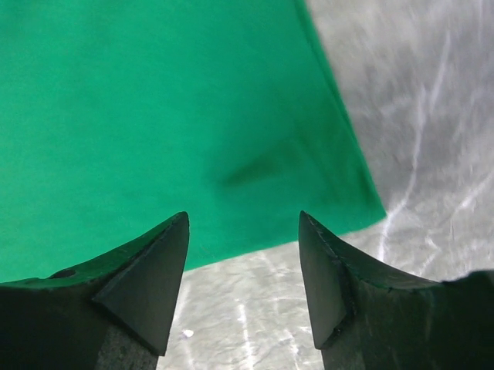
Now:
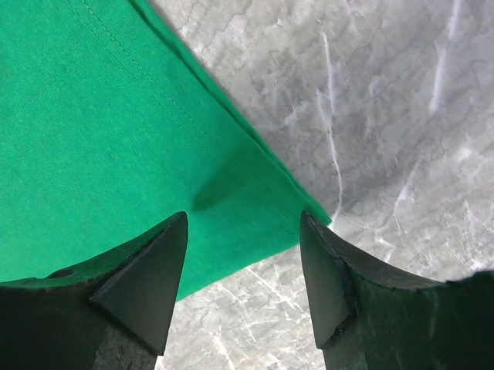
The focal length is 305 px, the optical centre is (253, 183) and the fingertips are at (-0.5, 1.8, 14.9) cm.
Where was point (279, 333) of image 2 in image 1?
[302, 311]
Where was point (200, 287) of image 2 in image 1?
[242, 252]
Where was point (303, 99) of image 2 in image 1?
[407, 93]
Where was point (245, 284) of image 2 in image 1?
[288, 258]
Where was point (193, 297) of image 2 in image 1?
[232, 262]
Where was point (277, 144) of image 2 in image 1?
[367, 131]
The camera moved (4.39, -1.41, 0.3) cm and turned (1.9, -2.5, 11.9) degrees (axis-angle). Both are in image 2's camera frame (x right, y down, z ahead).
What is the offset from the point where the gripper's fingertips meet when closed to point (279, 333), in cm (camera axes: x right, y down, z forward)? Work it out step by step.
In image 1: (302, 311)
Lens distortion: small
Without the rotation = (302, 311) rotated by (-1.9, 2.5, -11.9) degrees = (344, 310)
Shift in x = 344 - 279 = 65 px
Pixels from centre = 344 - 253 = 91 px
Depth = (focal length * move right - pixels from centre * move ahead) / shift = (305 * 4.39 - 91 * 0.3) / 65 = (1338.95 - 27.3) / 65 = 1311.65 / 65 = 20.2 cm
Right of the camera = (x - centre x) * depth / focal length = (279 - 253) * 20.2 / 305 = 1.7 cm
Down from the camera = (y - centre y) * depth / focal length = (333 - 183) * 20.2 / 305 = 9.9 cm
Offset = (right, down, depth) - fingertips = (1.7, 9.9, 20.2) - (-0.5, 1.8, 14.9) = (2.2, 8.1, 5.3) cm
Between the fingers? no
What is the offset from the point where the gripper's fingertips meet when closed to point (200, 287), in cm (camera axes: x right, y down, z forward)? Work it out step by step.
In image 1: (242, 252)
Lens distortion: small
Without the rotation = (242, 252) rotated by (-1.9, 2.5, -11.9) degrees = (271, 262)
Shift in x = 271 - 200 = 71 px
Pixels from centre = 271 - 253 = 18 px
Depth = (focal length * move right - pixels from centre * move ahead) / shift = (305 * 4.39 - 18 * 0.3) / 71 = (1338.95 - 5.4) / 71 = 1333.55 / 71 = 18.8 cm
Right of the camera = (x - centre x) * depth / focal length = (200 - 253) * 18.8 / 305 = -3.3 cm
Down from the camera = (y - centre y) * depth / focal length = (287 - 183) * 18.8 / 305 = 6.4 cm
Offset = (right, down, depth) - fingertips = (-3.3, 6.4, 18.8) - (-0.5, 1.8, 14.9) = (-2.8, 4.6, 3.9) cm
Between the fingers? no
